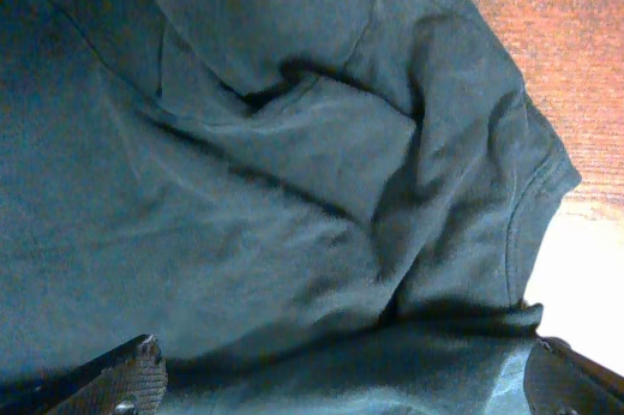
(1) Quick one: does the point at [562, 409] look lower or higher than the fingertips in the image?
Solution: Lower
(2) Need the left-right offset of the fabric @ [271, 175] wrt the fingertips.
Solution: Left by 41 mm
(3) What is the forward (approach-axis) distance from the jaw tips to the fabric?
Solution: Roughly 134 mm
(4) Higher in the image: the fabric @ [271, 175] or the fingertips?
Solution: The fabric @ [271, 175]
